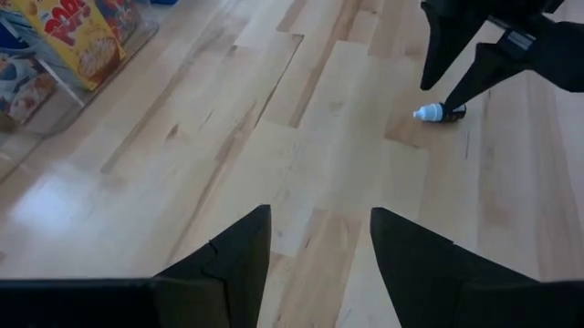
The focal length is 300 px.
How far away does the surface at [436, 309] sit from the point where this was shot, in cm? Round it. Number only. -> 7
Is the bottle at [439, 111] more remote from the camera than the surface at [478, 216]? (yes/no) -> Yes
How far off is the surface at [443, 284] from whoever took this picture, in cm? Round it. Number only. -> 6
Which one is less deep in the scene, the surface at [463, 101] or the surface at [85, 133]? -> surface at [463, 101]
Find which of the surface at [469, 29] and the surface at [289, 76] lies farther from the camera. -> surface at [289, 76]
